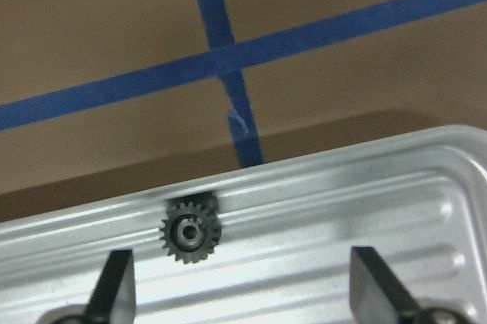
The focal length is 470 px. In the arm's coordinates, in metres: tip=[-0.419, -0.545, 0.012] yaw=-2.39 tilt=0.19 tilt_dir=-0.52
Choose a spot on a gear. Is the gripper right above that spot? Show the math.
Gear: at (191, 230)
Going straight down, the gripper lands at: (239, 255)
Error right in the image: about -0.017 m
Error up in the image: about 0.012 m
Image right, in the arm's axes = (cos(yaw), sin(yaw)) = (cos(-2.39), sin(-2.39)) = (-0.731, -0.683)
Image up, in the arm's axes = (-sin(yaw), cos(yaw)) = (0.683, -0.731)
Move = error right * image right + error up * image up = -0.017 * (-0.731, -0.683) + 0.012 * (0.683, -0.731) = (0.021, 0.003) m
New position = tip + move = (-0.419, -0.545) + (0.021, 0.003) = (-0.398, -0.542) m
Distance to move = sqrt(0.021^2 + 0.003^2) = 0.021 m
Lined up (within 0.02 m)? 0.021 >= 0.02, so no
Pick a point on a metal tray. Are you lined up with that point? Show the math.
Metal tray: at (434, 196)
Going straight down, the gripper lands at: (239, 255)
Error right in the image: about 0.072 m
Error up in the image: about 0.023 m
Image right, in the arm's axes = (cos(yaw), sin(yaw)) = (cos(-2.39), sin(-2.39)) = (-0.731, -0.683)
Image up, in the arm's axes = (-sin(yaw), cos(yaw)) = (0.683, -0.731)
Move = error right * image right + error up * image up = 0.072 * (-0.731, -0.683) + 0.023 * (0.683, -0.731) = (-0.037, -0.066) m
New position = tip + move = (-0.419, -0.545) + (-0.037, -0.066) = (-0.456, -0.611) m
Distance to move = sqrt((-0.037)^2 + (-0.066)^2) = 0.076 m
Lined up (within 0.02 m)? 0.076 >= 0.02, so no
